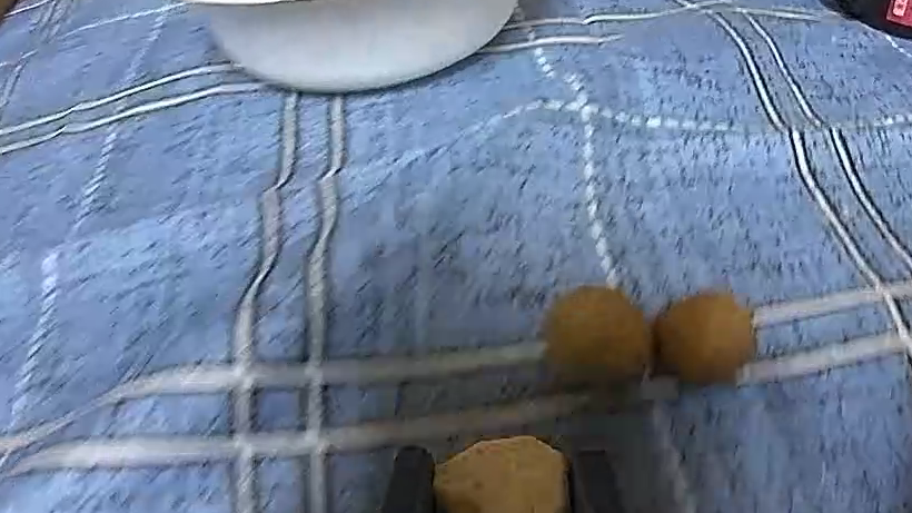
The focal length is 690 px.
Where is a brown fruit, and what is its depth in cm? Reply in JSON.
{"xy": [707, 331], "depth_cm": 13.4}
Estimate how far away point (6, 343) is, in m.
0.155
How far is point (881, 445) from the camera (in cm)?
13.1
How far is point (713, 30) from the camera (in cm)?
24.0
